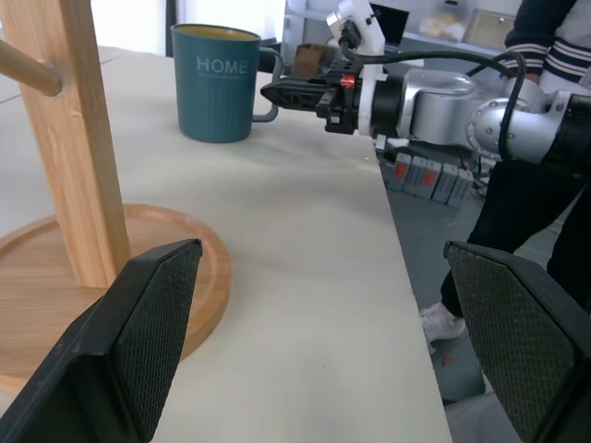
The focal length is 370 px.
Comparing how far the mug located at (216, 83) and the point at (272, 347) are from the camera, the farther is the mug located at (216, 83).
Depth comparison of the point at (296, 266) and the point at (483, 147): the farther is the point at (483, 147).
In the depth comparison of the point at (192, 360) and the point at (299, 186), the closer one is the point at (192, 360).
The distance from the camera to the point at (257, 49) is 34.3cm.
